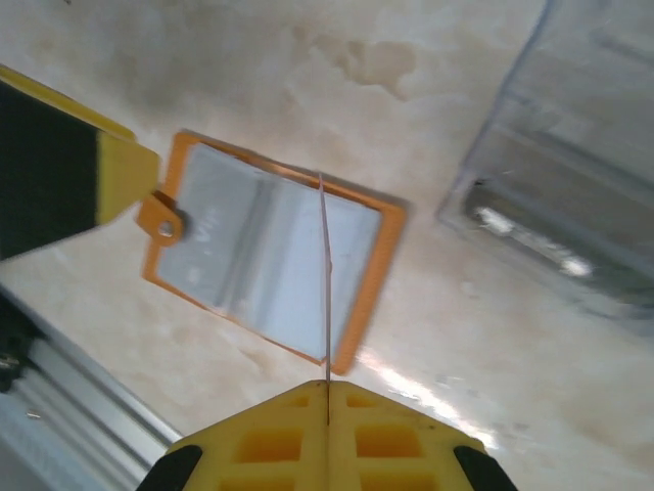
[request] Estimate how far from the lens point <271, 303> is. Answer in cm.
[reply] Looking through the camera, point <271, 303> is about 24.0 cm away.
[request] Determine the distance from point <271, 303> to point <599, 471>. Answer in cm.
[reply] Taking depth into account, point <271, 303> and point <599, 471> are 19.2 cm apart.
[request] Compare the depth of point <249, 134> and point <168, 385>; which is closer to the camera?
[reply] From the camera's viewpoint, the closer of point <249, 134> and point <168, 385> is point <249, 134>.
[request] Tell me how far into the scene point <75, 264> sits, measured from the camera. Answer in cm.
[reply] The distance from the camera to point <75, 264> is 30.4 cm.
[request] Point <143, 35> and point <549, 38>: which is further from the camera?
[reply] Given point <143, 35> and point <549, 38>, the farther one from the lens is point <143, 35>.
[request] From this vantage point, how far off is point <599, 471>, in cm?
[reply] Along the camera's viewing axis, point <599, 471> is 20.0 cm out.
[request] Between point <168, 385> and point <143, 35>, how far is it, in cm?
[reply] From point <143, 35> to point <168, 385> it is 24.0 cm.
